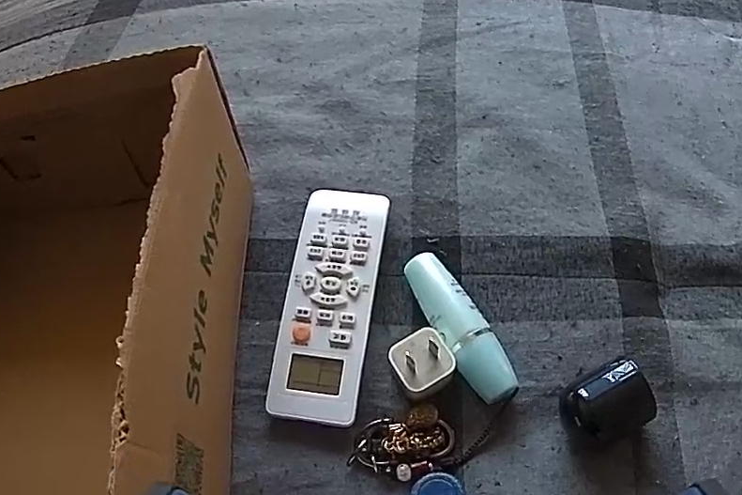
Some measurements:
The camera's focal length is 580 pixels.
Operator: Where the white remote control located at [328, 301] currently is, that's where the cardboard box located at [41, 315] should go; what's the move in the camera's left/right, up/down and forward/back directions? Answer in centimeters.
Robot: Right: 19.3 centimetres, up: 0.6 centimetres and back: 0.2 centimetres
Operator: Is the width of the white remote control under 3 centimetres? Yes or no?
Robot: No
